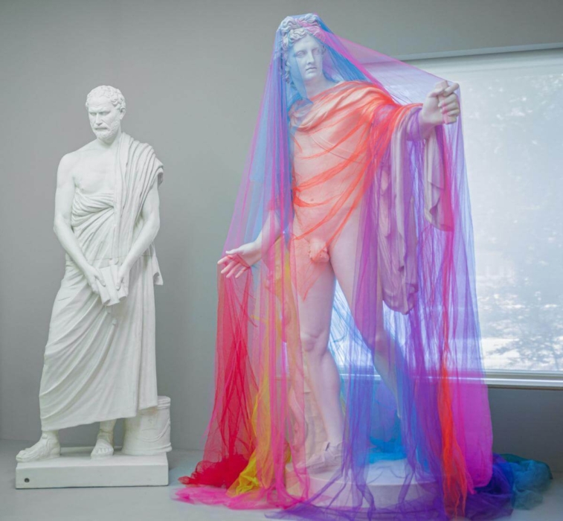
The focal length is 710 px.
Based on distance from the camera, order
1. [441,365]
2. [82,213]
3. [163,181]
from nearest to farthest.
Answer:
1. [441,365]
2. [82,213]
3. [163,181]

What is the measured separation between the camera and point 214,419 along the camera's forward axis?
3.35 metres

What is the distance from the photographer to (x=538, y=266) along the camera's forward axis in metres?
4.13

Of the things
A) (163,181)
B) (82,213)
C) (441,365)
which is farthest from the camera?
(163,181)

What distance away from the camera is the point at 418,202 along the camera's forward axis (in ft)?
9.91

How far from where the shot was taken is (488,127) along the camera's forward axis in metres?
4.27

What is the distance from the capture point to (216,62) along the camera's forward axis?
448cm

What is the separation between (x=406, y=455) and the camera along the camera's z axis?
9.49ft

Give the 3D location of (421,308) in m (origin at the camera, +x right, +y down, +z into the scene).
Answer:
(0.58, 0.20, 2.98)

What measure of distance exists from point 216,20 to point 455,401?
2855 millimetres

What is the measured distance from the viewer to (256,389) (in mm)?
3301

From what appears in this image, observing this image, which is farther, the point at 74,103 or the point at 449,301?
the point at 74,103

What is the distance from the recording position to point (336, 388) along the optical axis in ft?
10.2

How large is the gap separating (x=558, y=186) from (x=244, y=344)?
2.11 meters

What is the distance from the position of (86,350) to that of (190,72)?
1939 mm

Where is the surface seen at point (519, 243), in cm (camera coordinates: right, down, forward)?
(139, -10, 416)

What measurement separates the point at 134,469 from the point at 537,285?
96.3 inches

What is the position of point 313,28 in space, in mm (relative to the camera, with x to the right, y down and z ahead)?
(142, -1031, 3178)

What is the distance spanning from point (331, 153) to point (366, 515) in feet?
4.95

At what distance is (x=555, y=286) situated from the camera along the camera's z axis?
13.4 ft

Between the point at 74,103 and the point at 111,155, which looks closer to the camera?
the point at 111,155

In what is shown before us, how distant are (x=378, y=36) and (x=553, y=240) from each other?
1.59m
